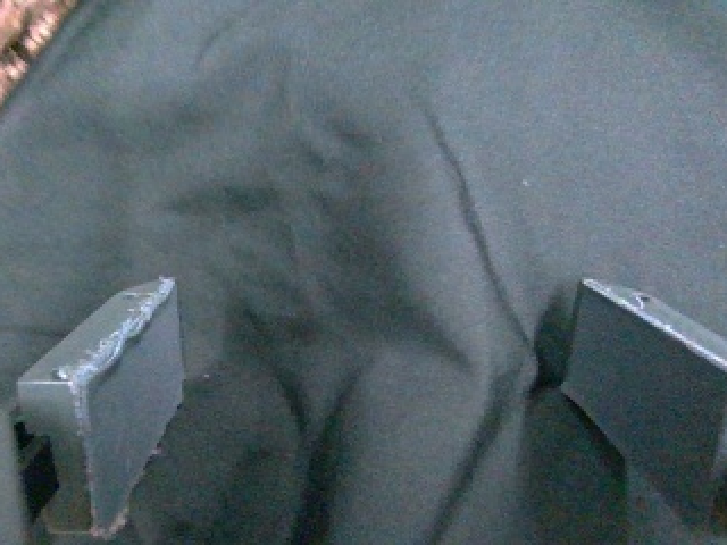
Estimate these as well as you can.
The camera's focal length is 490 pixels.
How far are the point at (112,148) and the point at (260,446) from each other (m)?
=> 0.074
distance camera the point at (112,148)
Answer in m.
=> 0.108
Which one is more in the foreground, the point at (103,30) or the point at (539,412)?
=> point at (539,412)
